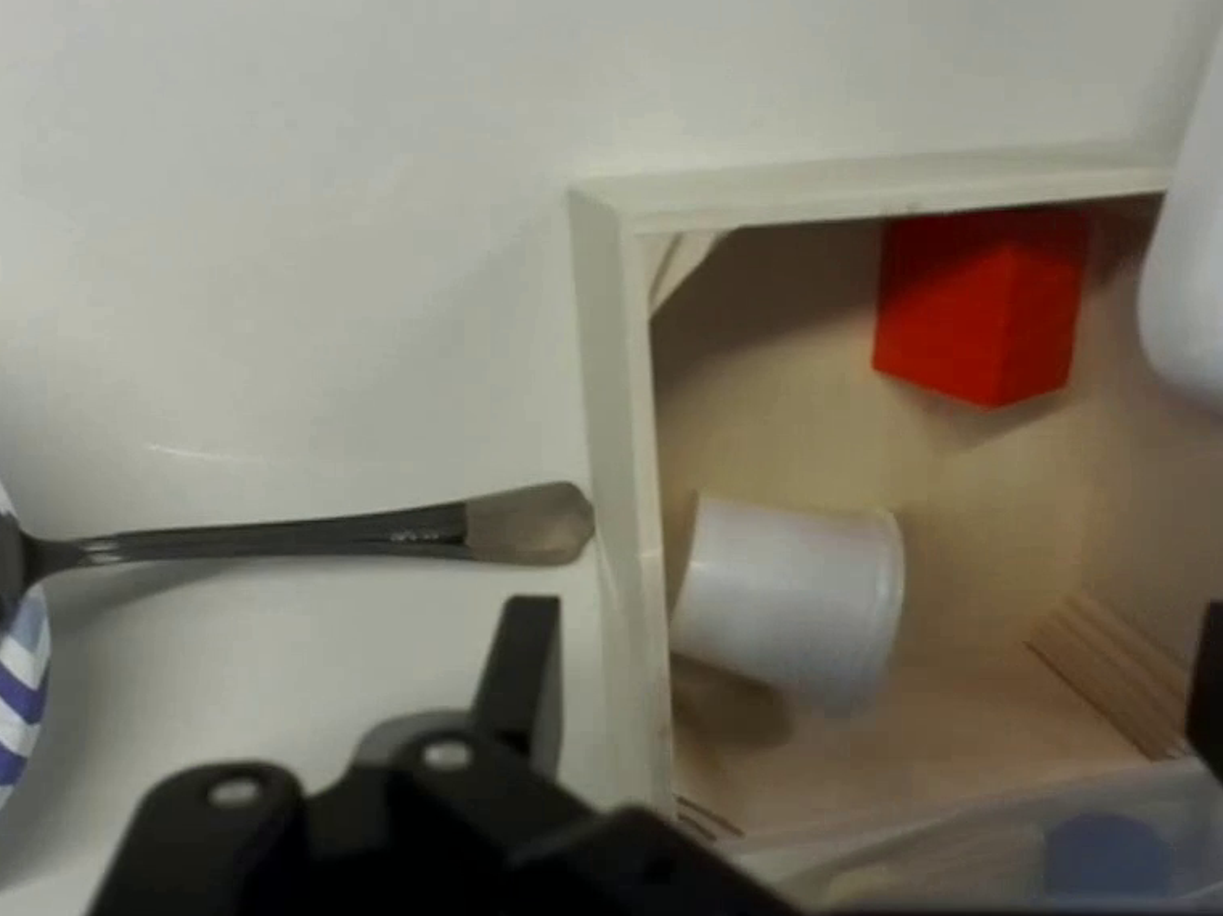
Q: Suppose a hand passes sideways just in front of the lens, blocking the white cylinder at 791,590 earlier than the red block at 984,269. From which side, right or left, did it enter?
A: left
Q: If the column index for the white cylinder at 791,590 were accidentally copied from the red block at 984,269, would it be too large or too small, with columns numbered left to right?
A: too large
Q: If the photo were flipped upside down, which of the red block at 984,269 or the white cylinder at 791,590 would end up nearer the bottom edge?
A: the red block
